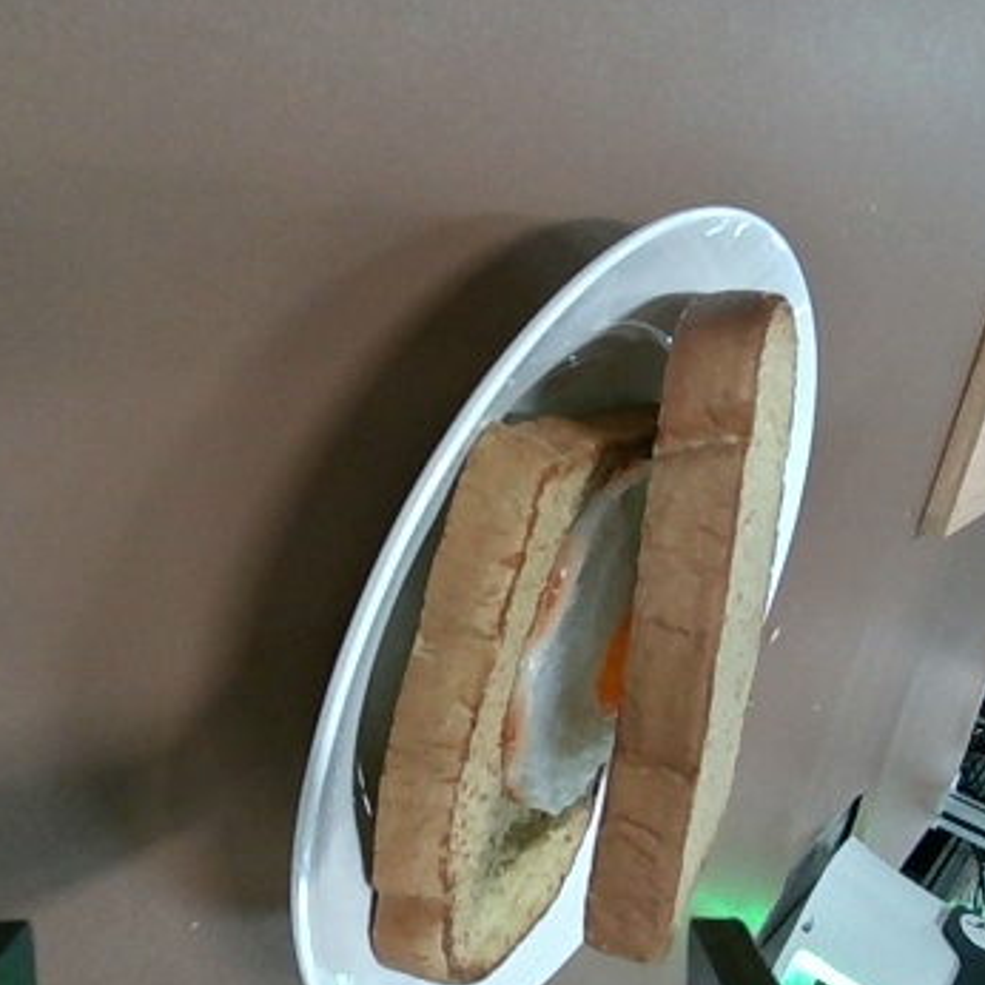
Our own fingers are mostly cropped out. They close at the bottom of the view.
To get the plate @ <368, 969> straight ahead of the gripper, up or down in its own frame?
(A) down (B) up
A
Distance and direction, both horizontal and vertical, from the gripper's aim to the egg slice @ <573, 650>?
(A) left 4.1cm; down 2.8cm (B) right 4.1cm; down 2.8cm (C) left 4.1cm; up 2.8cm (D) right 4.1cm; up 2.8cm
D
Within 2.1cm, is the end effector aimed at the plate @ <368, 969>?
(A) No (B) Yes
A
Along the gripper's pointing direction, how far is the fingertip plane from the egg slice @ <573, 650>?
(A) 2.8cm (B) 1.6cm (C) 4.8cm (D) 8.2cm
D
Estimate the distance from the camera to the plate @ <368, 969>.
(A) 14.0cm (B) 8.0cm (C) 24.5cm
C
